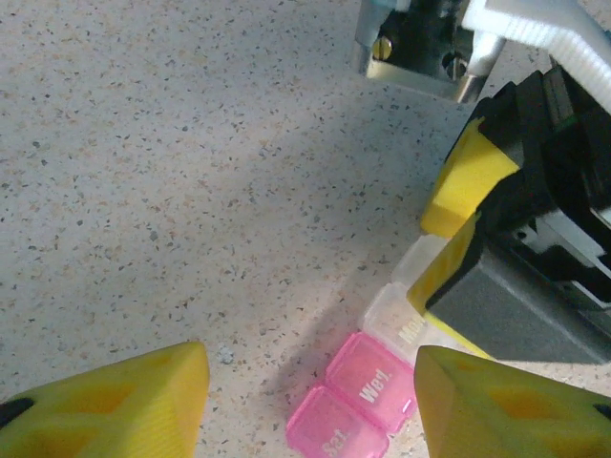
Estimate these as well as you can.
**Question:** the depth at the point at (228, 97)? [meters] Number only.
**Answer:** 0.214

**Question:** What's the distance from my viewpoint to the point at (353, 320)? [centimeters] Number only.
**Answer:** 18.9

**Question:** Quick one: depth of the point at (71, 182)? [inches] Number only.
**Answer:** 7.7

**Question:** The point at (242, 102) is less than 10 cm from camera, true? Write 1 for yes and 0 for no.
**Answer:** 0

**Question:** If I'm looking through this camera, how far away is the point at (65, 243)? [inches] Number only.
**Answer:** 7.4

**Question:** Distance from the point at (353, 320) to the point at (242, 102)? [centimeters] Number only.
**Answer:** 13.6

